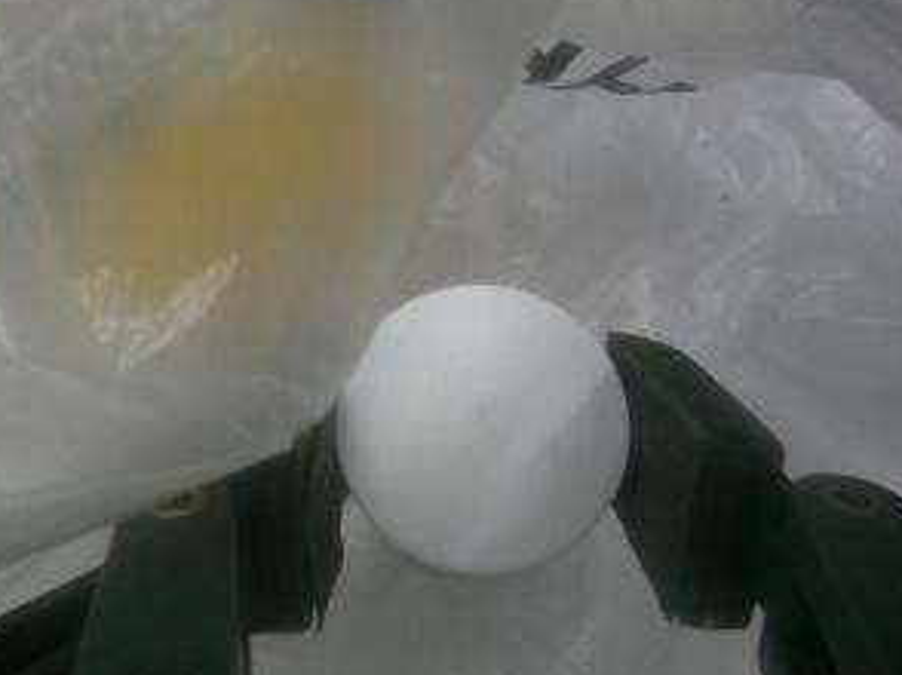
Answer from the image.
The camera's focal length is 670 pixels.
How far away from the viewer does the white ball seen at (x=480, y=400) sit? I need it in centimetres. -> approx. 7.7 cm
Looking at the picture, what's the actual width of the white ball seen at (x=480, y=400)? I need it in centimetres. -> approx. 3.3 cm
